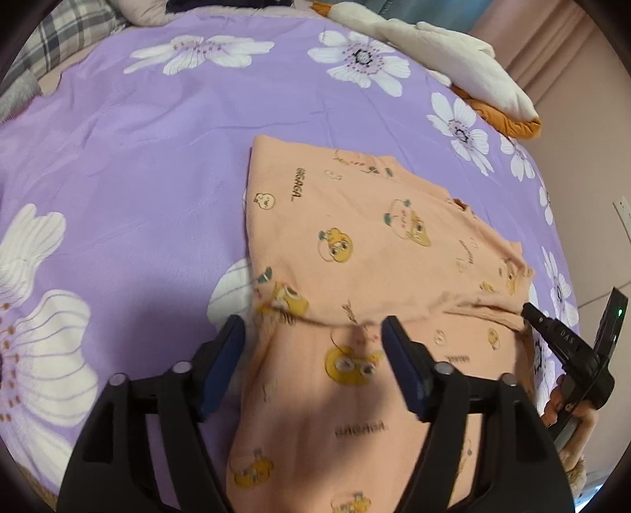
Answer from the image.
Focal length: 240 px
Q: From the camera's point of view, which is nearer: the point at (x=410, y=219) or the purple flowered bedspread at (x=138, y=158)?
A) the purple flowered bedspread at (x=138, y=158)
B) the point at (x=410, y=219)
A: A
Q: Determine whether the small peach garment at (x=355, y=252) is located at a distance greater than 4 inches from the camera.
A) Yes
B) No
A: A
Q: Estimate the camera's range to the point at (x=283, y=400).
A) 4.0 inches
B) 8.6 inches
A: A
Q: Depth to the point at (x=210, y=103), please.
A) 3.9 inches
B) 7.4 inches
A: B
Q: I'm trying to figure out if the point at (x=492, y=206) or the point at (x=129, y=249) is closer to the camera. Which?
A) the point at (x=129, y=249)
B) the point at (x=492, y=206)
A: A
